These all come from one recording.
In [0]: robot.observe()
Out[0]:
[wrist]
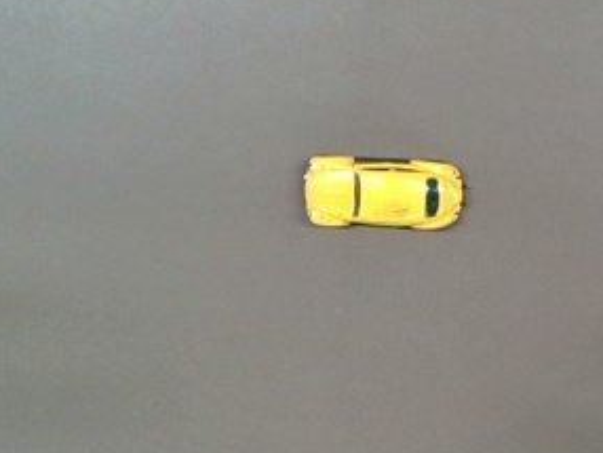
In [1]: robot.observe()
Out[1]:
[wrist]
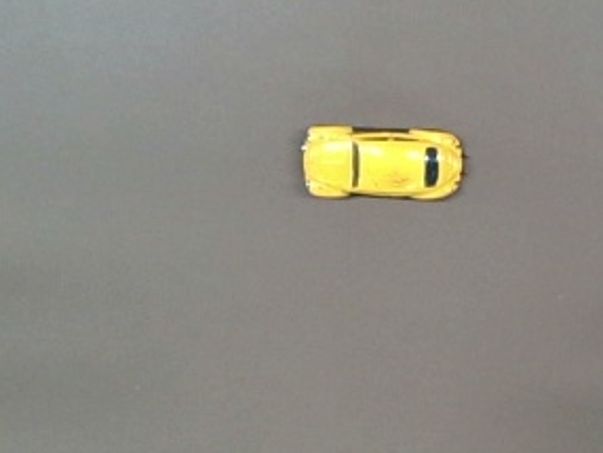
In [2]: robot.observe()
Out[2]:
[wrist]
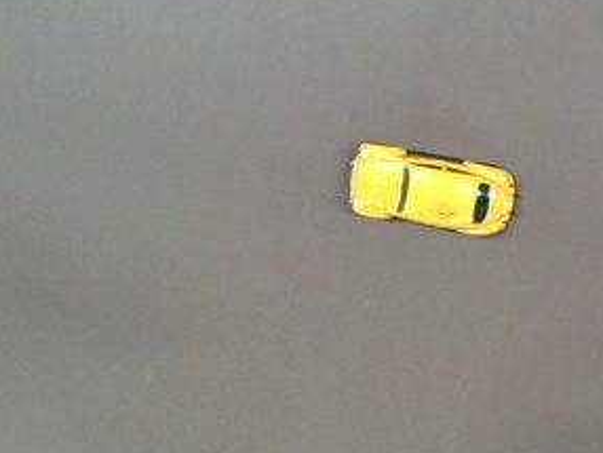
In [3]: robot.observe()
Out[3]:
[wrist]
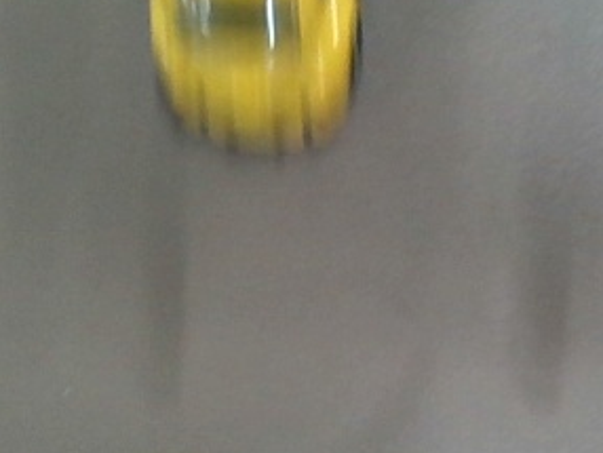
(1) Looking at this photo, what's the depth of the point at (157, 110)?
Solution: 206 millimeters
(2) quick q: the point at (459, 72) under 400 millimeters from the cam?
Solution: Yep
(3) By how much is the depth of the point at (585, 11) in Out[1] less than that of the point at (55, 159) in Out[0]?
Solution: 88 millimeters
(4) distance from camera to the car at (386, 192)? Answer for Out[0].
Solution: 530 millimeters
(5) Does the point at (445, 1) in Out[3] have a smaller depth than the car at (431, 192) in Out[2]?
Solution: Yep
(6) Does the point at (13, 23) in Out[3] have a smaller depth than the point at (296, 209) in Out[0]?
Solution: Yep
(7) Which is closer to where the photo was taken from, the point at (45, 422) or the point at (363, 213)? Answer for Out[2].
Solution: The point at (363, 213)
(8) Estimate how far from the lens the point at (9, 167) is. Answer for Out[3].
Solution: 213 millimeters
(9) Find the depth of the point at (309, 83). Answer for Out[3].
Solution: 177 millimeters
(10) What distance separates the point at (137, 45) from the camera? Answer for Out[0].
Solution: 581 millimeters
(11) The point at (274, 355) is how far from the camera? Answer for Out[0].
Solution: 598 millimeters
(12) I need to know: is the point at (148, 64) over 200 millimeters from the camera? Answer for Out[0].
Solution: Yep
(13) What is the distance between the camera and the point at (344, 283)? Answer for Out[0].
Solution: 581 millimeters
